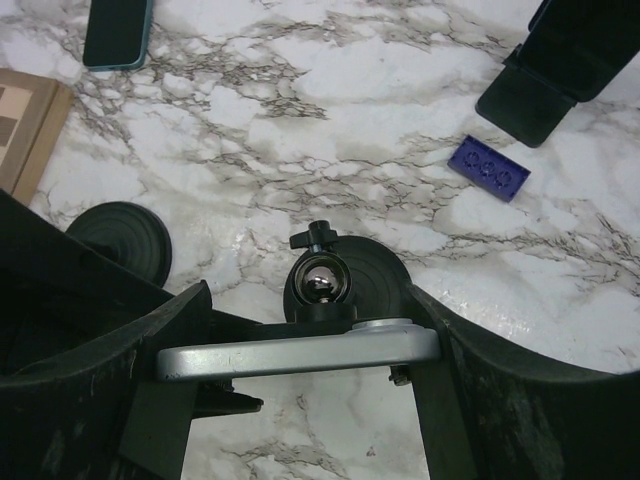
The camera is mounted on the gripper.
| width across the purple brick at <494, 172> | 35 mm |
